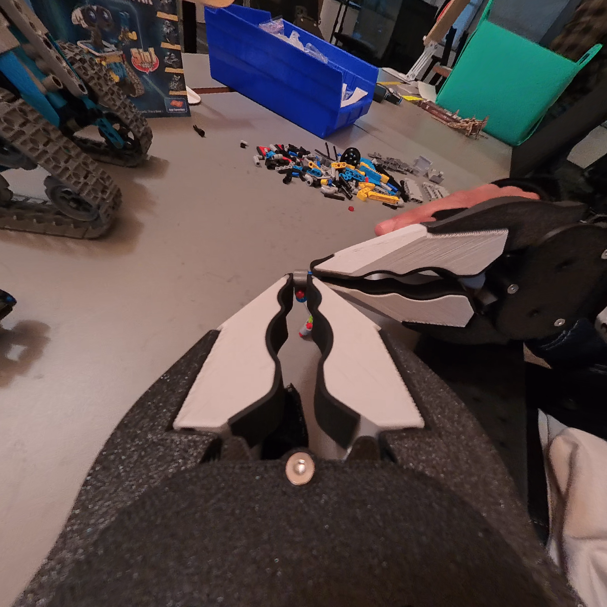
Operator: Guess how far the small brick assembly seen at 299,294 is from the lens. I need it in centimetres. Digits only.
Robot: 14.8
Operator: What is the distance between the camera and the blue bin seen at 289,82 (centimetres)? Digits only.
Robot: 44.6
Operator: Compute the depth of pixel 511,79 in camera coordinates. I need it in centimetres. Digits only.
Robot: 95.2
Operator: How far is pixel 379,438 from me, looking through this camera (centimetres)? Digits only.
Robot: 6.2
